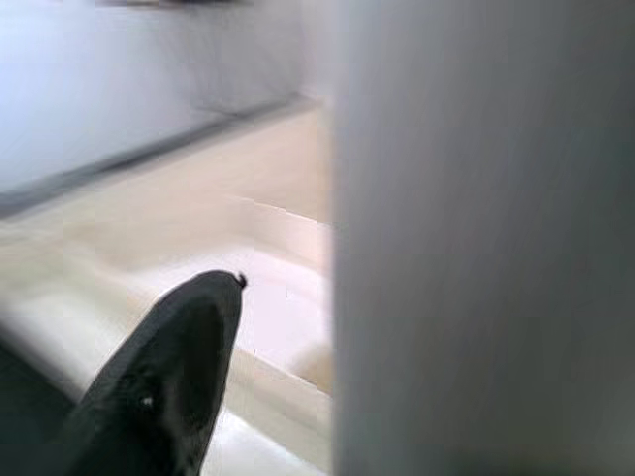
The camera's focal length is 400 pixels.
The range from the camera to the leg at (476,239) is 0.069 meters.
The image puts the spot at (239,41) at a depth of 0.838 meters.
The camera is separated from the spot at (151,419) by 0.062 meters.
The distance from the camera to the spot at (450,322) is 0.077 meters.
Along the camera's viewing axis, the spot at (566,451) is 0.090 meters out.
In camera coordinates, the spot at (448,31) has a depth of 0.061 meters.
